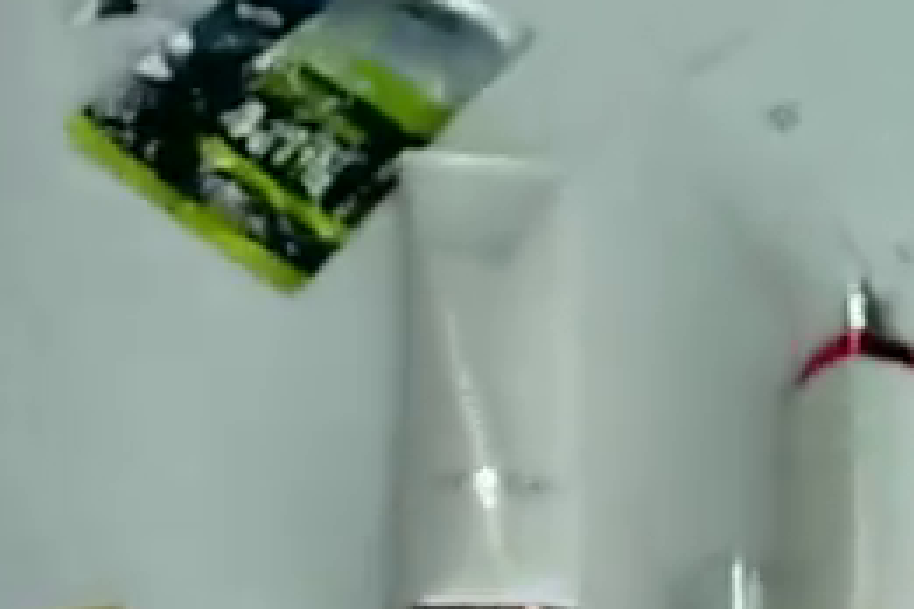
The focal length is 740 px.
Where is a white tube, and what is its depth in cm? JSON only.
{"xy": [485, 498], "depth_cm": 17.9}
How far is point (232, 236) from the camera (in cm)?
23.7
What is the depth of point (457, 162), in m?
0.257
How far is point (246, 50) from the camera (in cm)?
27.7
